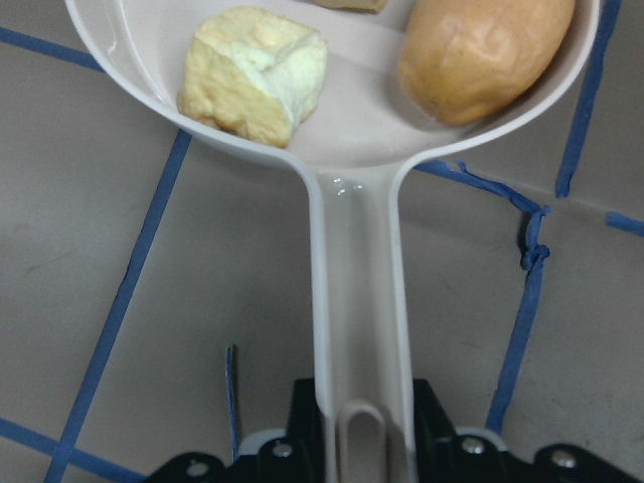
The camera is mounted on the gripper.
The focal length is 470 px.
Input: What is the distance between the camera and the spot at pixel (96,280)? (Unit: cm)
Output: 29.0
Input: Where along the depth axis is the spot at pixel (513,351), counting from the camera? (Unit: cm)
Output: 27.5
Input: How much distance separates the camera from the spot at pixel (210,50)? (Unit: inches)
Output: 8.4
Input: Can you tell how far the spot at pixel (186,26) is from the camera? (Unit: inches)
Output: 9.0
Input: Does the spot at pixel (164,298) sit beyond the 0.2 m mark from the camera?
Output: Yes
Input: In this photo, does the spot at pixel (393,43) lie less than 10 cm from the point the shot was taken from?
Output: No
